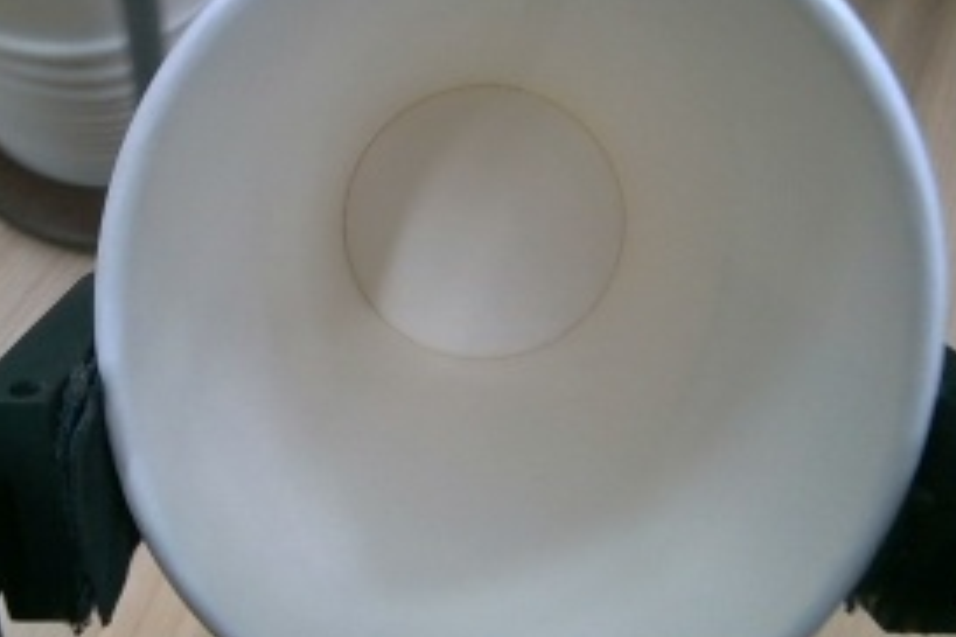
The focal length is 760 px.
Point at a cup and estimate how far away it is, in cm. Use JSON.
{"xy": [506, 222], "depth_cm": 12.9}
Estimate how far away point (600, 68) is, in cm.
9.4
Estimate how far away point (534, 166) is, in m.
0.12
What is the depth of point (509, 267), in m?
0.13
